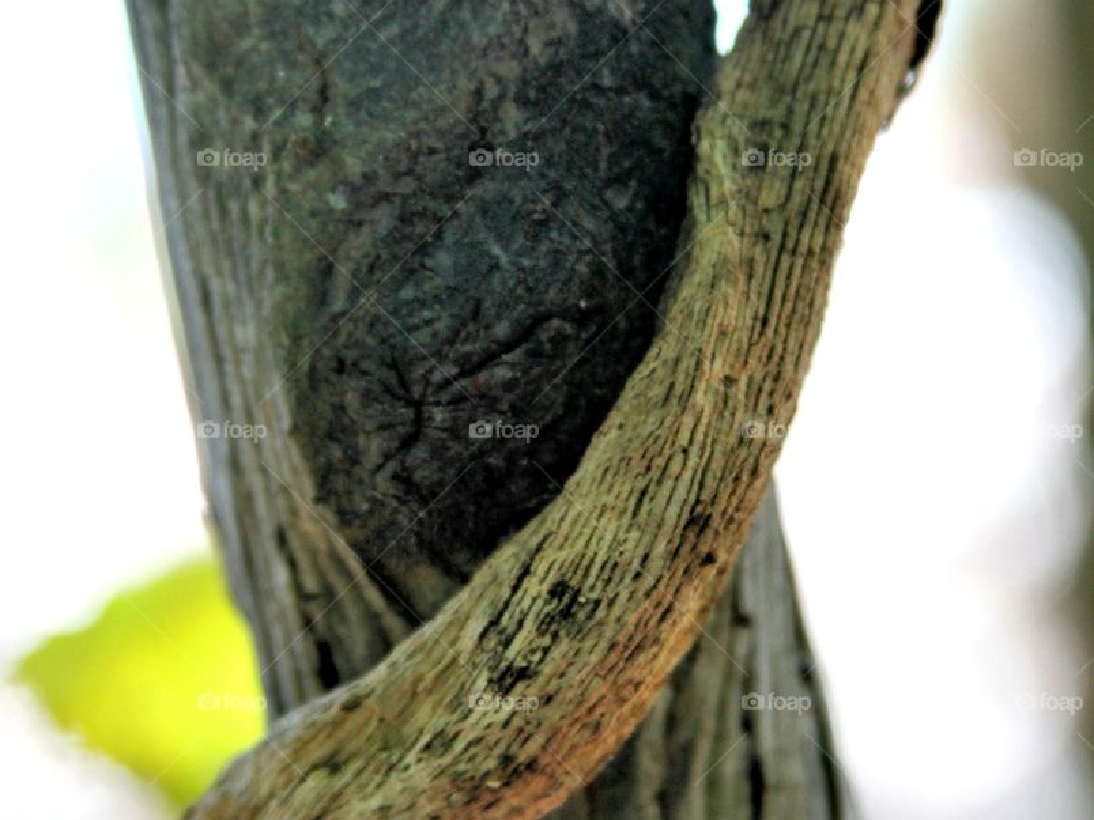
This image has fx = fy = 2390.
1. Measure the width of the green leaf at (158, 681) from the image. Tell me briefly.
It measures about 43 mm.
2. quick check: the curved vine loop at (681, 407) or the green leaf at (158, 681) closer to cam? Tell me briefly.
It's the curved vine loop.
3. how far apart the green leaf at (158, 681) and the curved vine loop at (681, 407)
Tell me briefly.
The distance is about 140 mm.
